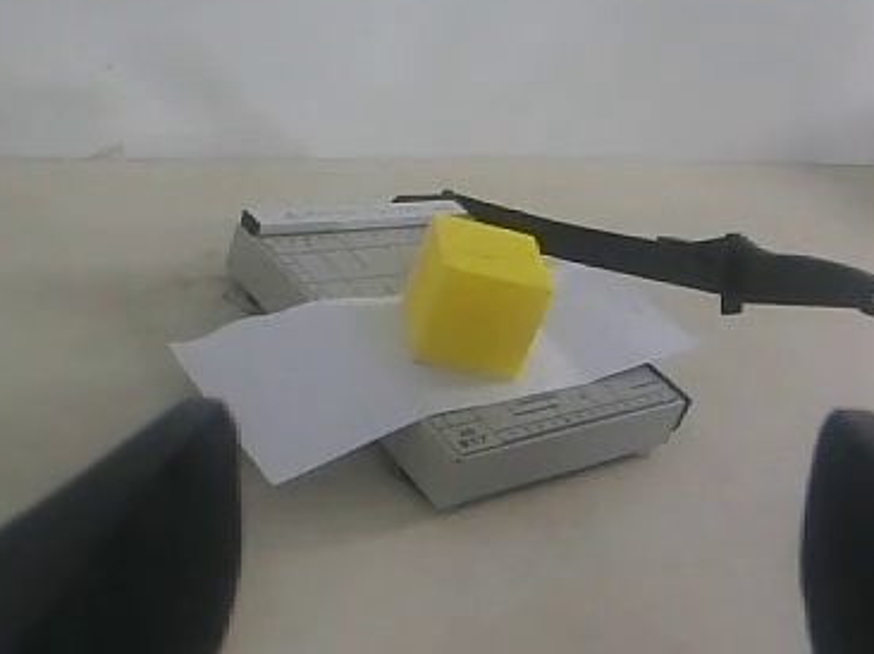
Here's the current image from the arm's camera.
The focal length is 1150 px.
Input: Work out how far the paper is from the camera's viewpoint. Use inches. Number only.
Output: 22.6
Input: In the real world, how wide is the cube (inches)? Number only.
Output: 2.9
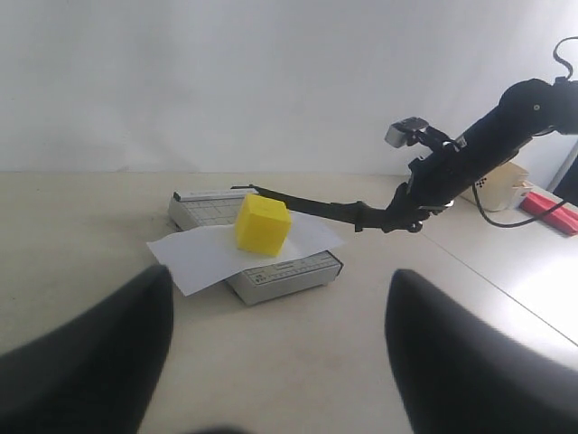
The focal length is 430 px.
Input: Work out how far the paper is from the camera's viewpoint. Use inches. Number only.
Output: 22.6
